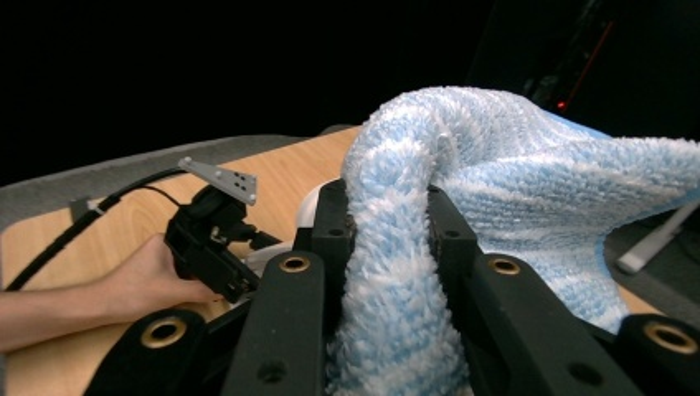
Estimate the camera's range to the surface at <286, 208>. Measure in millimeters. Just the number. 507
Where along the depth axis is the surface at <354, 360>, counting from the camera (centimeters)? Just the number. 7.3
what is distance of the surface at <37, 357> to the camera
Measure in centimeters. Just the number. 32.0
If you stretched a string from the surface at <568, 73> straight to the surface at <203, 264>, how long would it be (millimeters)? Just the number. 1863
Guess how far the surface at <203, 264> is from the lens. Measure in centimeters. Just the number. 31.6
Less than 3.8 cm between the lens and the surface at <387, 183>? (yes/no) No.
